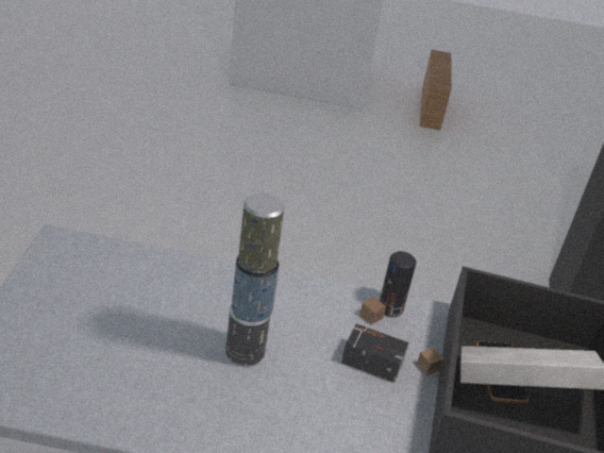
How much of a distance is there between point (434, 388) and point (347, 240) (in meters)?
1.803

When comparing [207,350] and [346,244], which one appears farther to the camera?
[346,244]

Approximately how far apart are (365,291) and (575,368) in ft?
1.538

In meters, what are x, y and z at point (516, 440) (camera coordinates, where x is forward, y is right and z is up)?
(1.290, 0.340, -0.338)

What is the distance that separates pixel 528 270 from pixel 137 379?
2.211 metres

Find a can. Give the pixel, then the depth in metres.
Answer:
[254,293], 1.382 metres

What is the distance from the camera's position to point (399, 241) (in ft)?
10.928

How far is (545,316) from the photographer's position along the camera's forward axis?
162.6 centimetres

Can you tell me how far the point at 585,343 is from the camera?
1.638 metres

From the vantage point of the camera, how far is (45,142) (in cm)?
358.2

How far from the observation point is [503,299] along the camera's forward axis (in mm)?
1626

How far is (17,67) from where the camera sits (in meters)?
4.108

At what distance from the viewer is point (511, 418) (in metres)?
1.465

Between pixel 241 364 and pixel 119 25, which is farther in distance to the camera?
pixel 119 25

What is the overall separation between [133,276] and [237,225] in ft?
5.361

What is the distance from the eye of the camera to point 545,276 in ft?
10.700

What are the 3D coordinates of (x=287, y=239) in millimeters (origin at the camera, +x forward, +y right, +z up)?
(3244, -58, -51)

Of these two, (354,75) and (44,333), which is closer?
(44,333)
